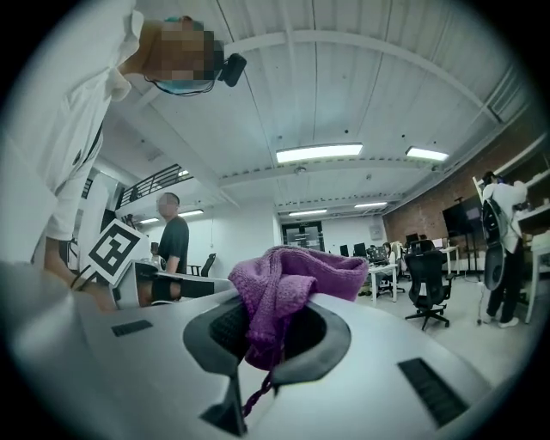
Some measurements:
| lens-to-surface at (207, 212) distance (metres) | 3.88 |
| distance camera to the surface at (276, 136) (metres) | 1.69 |
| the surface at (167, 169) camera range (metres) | 3.18 |
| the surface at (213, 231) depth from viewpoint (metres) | 3.70 |
